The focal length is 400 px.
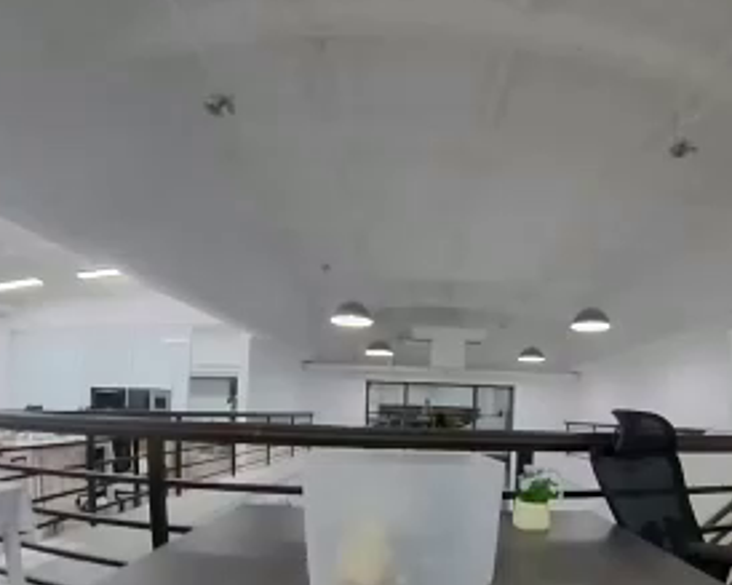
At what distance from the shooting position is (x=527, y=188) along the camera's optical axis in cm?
386.2

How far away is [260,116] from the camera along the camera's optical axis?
3.363 metres

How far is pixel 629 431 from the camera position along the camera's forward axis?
104.7cm

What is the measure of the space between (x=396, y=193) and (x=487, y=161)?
37.88 inches

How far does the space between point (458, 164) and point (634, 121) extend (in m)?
1.547

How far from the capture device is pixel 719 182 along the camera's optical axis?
9.705 feet

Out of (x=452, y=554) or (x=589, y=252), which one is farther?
(x=589, y=252)

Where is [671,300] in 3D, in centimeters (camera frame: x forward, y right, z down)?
(413.7, 367.2, -12.3)

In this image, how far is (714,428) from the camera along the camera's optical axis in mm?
3245

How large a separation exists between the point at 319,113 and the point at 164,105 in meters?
1.146

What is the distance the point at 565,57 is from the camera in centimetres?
256.4

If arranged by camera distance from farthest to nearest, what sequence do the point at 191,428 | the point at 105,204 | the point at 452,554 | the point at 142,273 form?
1. the point at 142,273
2. the point at 105,204
3. the point at 191,428
4. the point at 452,554

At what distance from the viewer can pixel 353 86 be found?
3113 millimetres

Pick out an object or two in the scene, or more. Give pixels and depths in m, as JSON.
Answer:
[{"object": "basket", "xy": [399, 519], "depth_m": 0.570}]

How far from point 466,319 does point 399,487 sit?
6273 mm

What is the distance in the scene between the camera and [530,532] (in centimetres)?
87.0

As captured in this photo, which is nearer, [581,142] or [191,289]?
[581,142]

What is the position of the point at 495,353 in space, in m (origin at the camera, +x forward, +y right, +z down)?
(7.108, 2.364, 1.062)
